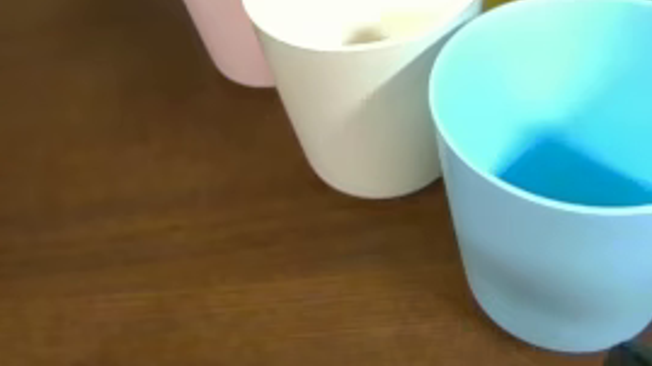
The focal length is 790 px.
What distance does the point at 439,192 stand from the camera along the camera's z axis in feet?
0.956

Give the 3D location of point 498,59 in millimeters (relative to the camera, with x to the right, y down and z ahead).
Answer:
(49, -36, 231)

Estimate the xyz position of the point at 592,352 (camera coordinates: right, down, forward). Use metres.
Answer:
(0.077, 0.049, 0.247)

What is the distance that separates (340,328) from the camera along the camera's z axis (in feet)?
0.857

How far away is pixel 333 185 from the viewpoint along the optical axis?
295mm

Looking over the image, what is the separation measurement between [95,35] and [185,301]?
0.171 m

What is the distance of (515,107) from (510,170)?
27 millimetres

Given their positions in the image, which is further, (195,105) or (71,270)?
(195,105)

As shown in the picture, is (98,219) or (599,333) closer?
(599,333)

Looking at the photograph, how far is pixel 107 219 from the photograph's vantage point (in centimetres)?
30.4

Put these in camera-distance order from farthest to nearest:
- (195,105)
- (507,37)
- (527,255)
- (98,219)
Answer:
1. (195,105)
2. (98,219)
3. (507,37)
4. (527,255)

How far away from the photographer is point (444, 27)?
22.9 cm

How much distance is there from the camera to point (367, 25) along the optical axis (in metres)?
0.302

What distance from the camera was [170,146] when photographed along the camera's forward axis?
1.066 feet

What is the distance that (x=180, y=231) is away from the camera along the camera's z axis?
29.5 cm

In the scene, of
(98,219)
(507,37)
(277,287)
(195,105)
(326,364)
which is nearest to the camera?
(507,37)

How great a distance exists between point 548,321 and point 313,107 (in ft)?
0.305

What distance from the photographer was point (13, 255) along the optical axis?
29.8 cm

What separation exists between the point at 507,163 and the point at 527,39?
0.048 meters

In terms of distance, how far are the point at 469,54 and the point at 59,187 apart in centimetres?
18.1

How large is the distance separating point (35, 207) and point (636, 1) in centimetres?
23.0

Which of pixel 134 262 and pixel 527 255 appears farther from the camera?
pixel 134 262

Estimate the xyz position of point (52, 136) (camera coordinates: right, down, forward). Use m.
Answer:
(-0.122, -0.020, 0.338)
